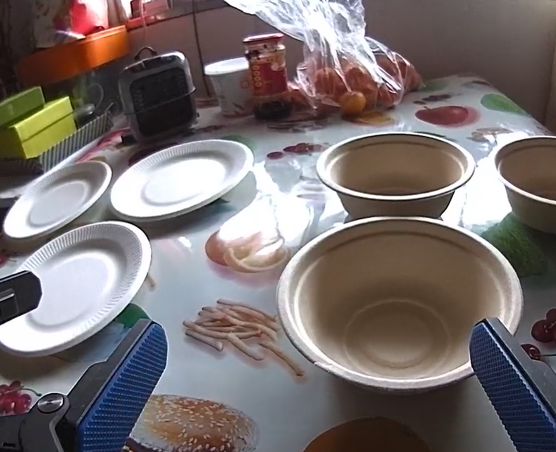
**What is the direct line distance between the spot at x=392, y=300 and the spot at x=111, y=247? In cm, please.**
26.3 cm

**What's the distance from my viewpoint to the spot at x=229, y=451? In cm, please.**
17.1 cm

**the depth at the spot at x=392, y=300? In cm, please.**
23.5 cm

